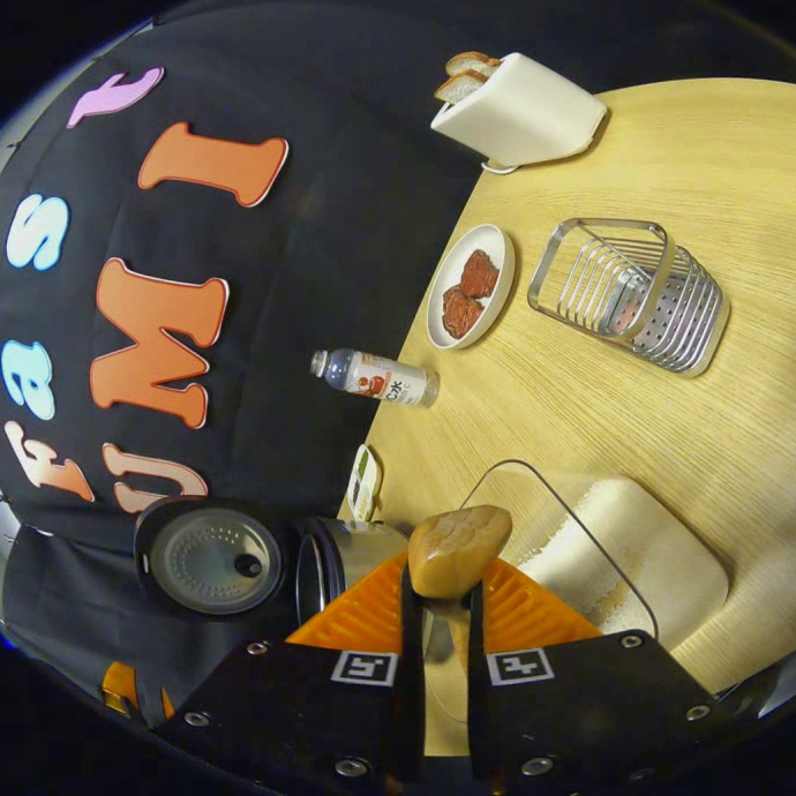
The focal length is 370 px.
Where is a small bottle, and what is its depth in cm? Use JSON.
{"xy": [377, 377], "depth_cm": 50.6}
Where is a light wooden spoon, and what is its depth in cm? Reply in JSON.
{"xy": [456, 548], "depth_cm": 9.7}
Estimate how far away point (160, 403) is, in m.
0.640
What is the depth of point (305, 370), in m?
0.742
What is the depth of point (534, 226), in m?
0.427
